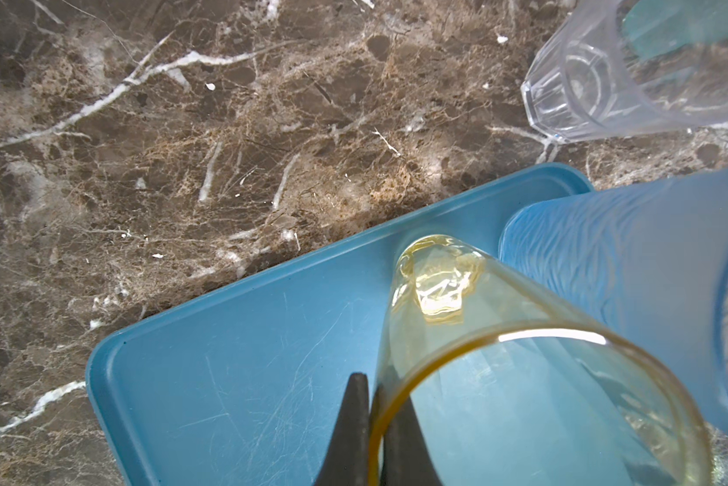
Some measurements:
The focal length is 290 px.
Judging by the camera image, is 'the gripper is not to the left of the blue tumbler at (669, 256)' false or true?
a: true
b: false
b
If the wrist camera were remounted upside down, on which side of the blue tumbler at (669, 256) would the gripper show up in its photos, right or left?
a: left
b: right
b
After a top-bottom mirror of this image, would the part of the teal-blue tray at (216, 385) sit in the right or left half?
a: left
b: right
a
